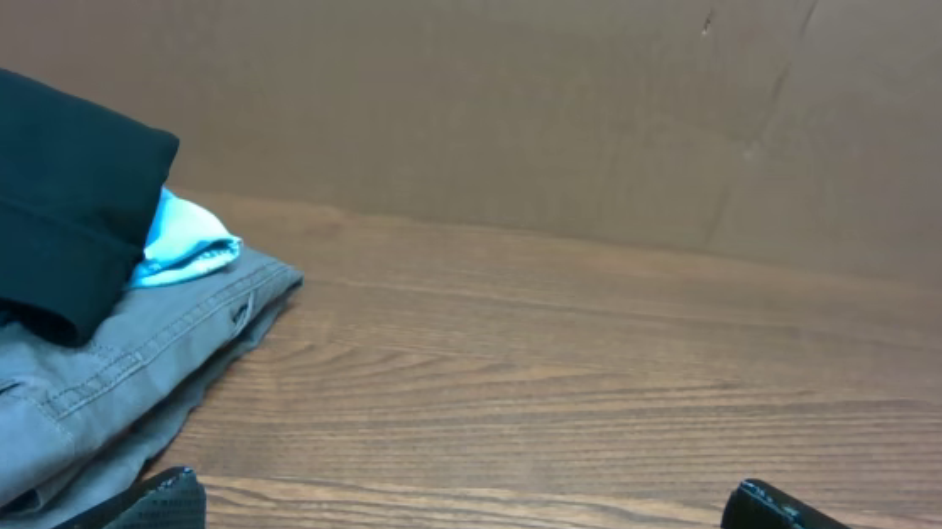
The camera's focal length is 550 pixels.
- Of the two sideways gaps around the black fabric at (48, 168), is the gap to the left border the larger one?
A) no
B) yes
- A)
- Panning which way, left or right, would carry the grey garment at (32, 403) out of view before it ever reaches the centre?
A) left
B) right
- B)
